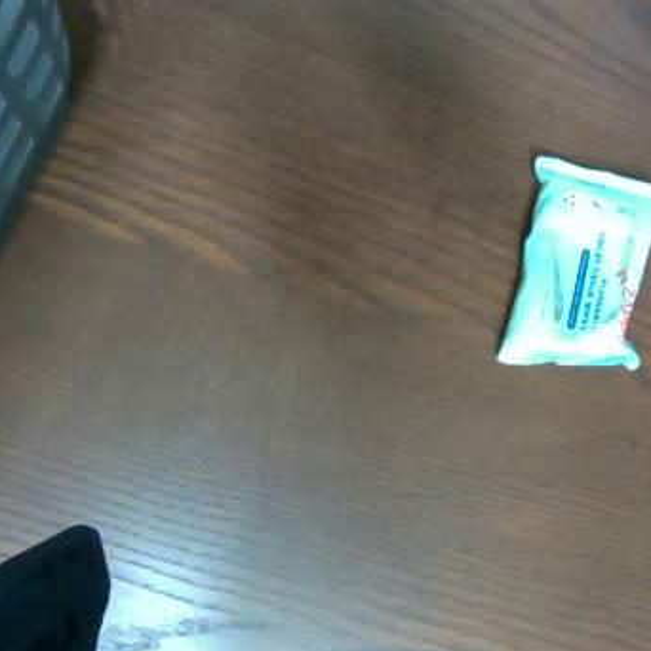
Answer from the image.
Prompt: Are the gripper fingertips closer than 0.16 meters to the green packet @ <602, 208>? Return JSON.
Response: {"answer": false}

